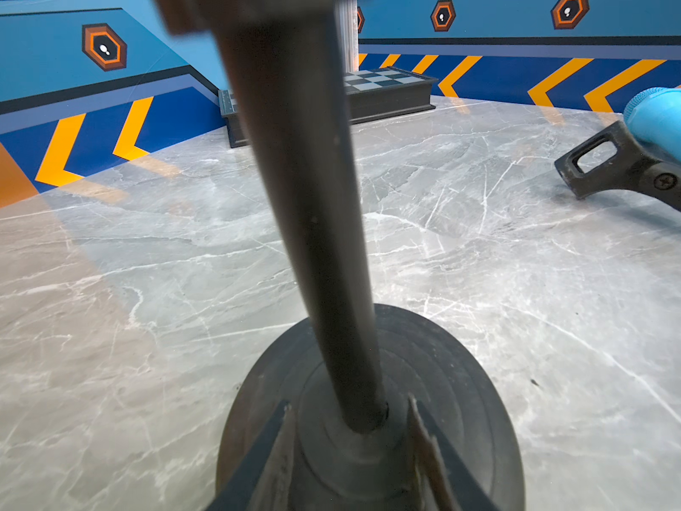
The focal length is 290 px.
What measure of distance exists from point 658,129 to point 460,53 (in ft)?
1.189

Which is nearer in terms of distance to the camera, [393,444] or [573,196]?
[393,444]

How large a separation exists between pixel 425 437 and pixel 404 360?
0.042 m

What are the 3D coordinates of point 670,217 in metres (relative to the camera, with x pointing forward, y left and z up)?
(0.206, -0.251, 0.027)

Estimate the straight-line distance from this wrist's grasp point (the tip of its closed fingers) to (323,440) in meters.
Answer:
0.014

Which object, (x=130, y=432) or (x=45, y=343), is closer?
(x=130, y=432)

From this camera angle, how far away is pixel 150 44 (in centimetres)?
38.3

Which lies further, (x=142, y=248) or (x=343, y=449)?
(x=142, y=248)

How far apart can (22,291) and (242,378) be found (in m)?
0.183

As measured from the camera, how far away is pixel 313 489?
0.092 meters

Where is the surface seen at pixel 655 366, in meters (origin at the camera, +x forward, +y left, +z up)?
(0.129, -0.148, -0.049)

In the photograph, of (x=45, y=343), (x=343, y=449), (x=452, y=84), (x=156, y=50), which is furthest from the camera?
(x=452, y=84)

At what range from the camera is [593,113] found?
38.5 cm

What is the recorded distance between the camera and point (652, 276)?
0.168m

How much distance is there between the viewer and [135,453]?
12.4cm

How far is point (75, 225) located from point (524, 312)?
1.183 ft

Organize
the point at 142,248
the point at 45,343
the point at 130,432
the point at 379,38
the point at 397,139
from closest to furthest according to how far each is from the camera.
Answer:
the point at 130,432, the point at 45,343, the point at 142,248, the point at 397,139, the point at 379,38

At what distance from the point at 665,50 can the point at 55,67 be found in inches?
30.38

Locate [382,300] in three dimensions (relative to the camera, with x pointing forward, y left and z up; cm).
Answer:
(17.2, -2.5, -2.5)

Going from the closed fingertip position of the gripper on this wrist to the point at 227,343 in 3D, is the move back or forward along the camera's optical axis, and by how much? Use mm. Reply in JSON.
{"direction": "forward", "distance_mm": 64}

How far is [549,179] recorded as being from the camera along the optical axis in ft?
0.860

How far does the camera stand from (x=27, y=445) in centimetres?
13.0

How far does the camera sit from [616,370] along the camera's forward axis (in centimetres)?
12.9

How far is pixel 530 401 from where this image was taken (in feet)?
0.404

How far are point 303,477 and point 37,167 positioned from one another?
0.449 m

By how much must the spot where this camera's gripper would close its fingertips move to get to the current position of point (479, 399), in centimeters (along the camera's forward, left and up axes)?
(1.1, -4.9, -0.2)

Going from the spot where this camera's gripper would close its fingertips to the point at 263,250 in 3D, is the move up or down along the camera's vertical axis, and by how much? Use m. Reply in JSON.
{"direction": "up", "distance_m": 0.053}
